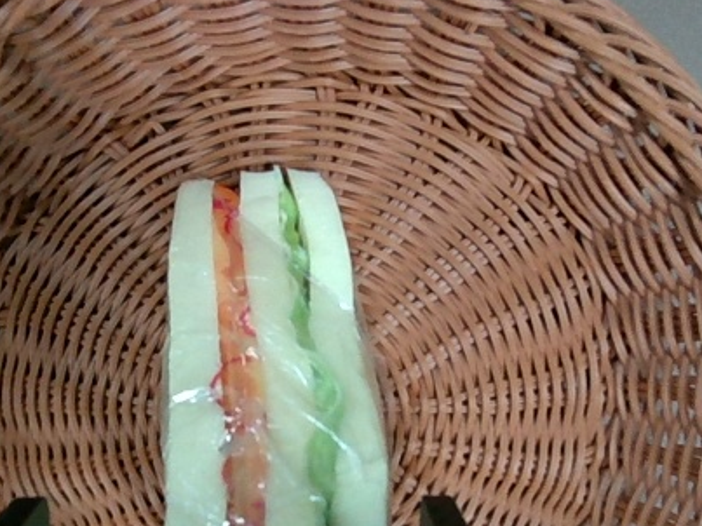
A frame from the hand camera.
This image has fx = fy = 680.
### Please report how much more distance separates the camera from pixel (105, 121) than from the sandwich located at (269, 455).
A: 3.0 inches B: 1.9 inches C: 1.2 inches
A

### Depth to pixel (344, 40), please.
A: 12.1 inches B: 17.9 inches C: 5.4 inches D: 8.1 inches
D

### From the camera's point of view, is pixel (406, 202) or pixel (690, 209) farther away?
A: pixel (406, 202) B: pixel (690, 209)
A

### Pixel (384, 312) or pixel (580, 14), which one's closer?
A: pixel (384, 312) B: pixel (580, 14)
B

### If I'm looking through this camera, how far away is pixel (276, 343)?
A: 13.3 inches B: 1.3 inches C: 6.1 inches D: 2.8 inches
C

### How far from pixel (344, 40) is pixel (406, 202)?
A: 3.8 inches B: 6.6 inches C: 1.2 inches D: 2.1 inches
D

